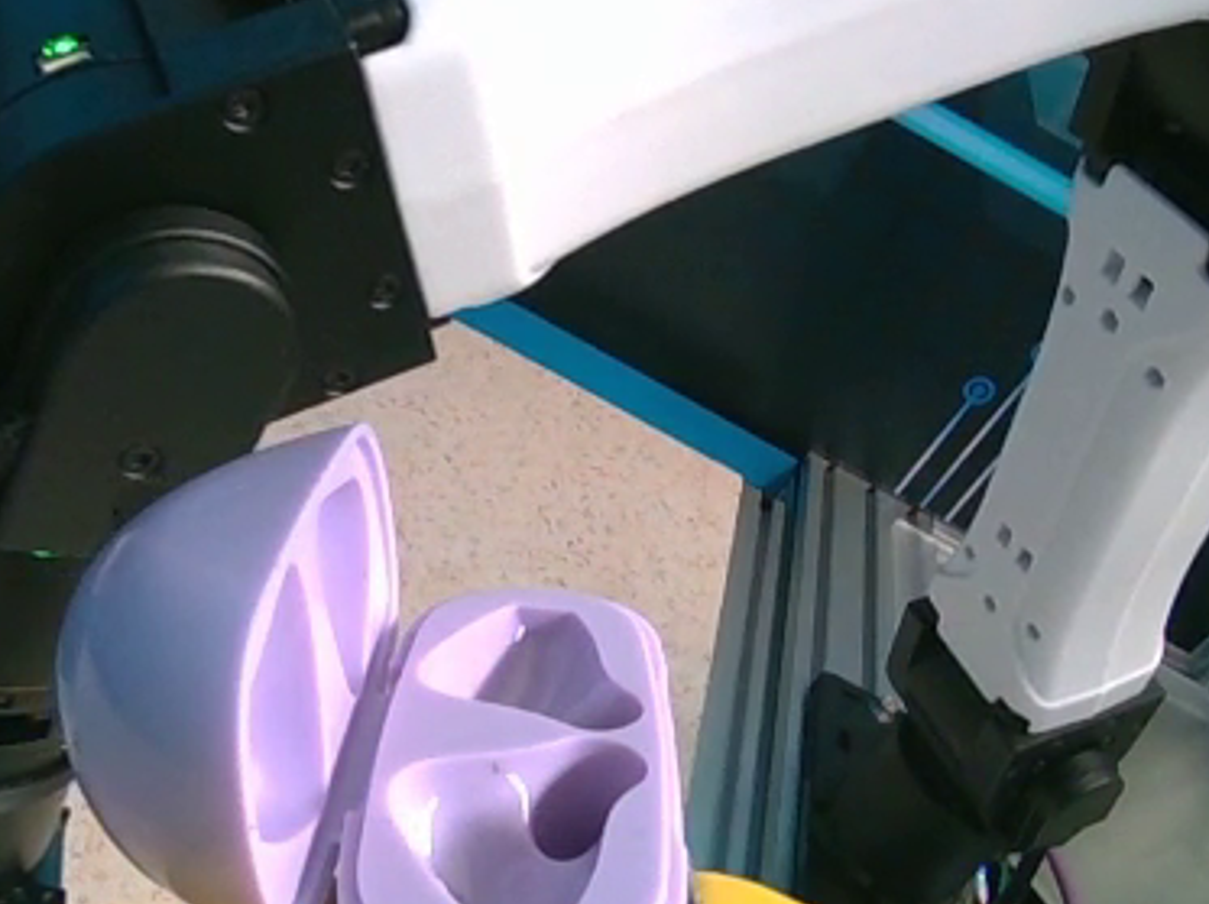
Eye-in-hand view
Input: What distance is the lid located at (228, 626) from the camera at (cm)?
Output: around 7 cm
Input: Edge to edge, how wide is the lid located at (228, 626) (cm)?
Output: around 2 cm
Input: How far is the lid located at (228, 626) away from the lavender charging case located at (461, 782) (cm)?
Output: around 2 cm
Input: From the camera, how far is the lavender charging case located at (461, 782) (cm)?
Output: around 8 cm
